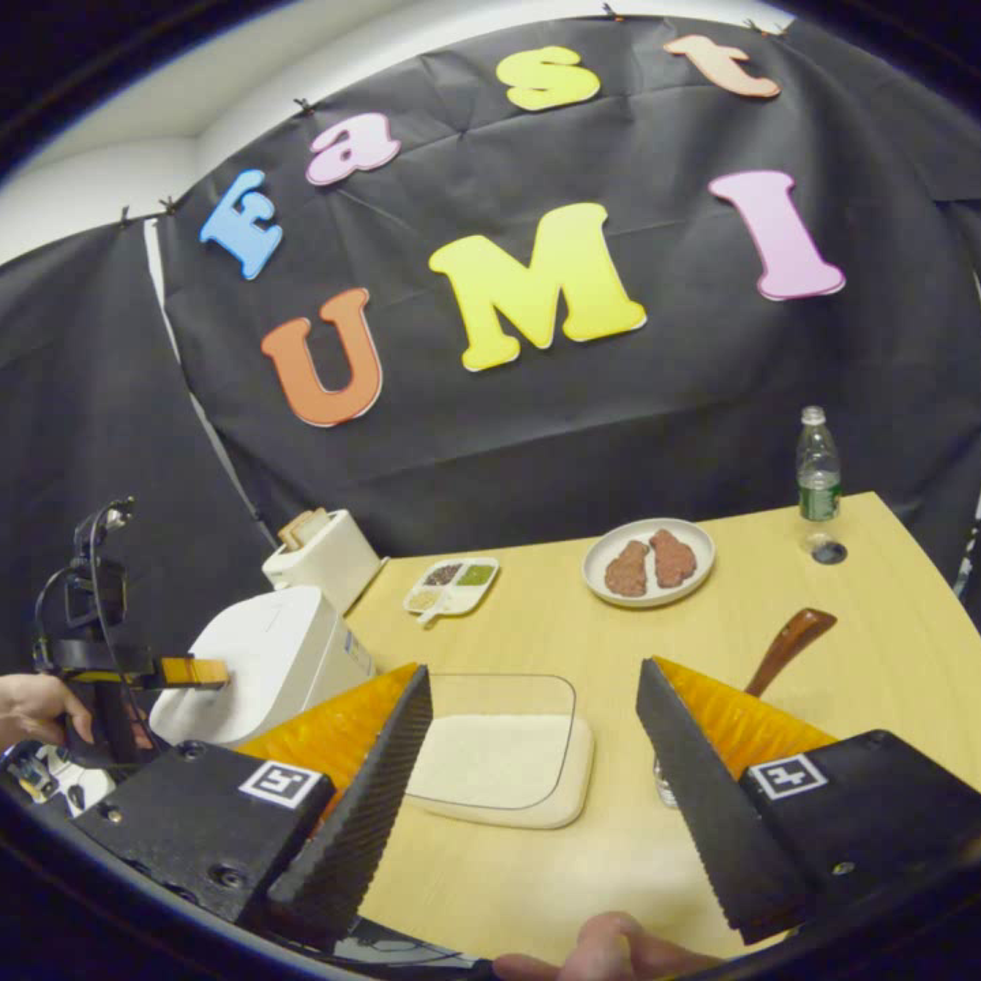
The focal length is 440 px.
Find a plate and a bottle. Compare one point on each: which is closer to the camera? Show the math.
Plate: pixel (634, 533), depth ≈ 72.5 cm
Bottle: pixel (815, 454), depth ≈ 48.1 cm
Depths: 48.1 < 72.5
Answer: bottle
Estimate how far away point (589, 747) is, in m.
0.37
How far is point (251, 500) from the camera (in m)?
1.05
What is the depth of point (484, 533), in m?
0.95
